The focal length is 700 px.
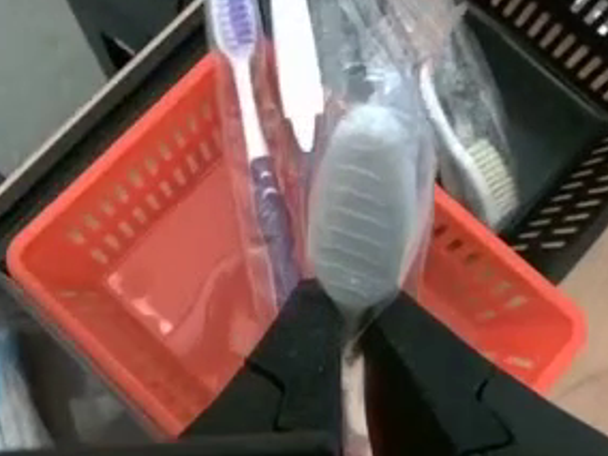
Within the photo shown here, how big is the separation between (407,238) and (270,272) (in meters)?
0.139

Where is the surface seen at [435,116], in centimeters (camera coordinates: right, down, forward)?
(4.7, -4.0, 25.0)

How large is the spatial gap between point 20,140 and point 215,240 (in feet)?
3.189

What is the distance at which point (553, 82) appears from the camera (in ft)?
0.959

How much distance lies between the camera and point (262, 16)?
0.214m

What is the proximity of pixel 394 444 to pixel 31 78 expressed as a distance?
1.197 m

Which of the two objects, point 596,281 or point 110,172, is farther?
point 596,281

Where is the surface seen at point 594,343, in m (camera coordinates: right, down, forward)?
(0.113, 0.045, 0.275)

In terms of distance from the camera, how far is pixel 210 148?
0.255 m

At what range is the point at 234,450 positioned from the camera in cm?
3.7

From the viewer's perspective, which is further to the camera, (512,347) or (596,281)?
(596,281)

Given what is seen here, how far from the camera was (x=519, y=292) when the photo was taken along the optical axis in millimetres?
223

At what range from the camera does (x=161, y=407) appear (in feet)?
0.660

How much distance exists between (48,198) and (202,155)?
0.057 metres

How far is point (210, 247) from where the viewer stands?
26.7 cm

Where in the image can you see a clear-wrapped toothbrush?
[324, 159]

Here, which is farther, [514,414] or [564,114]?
[564,114]

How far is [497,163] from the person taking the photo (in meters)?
0.255
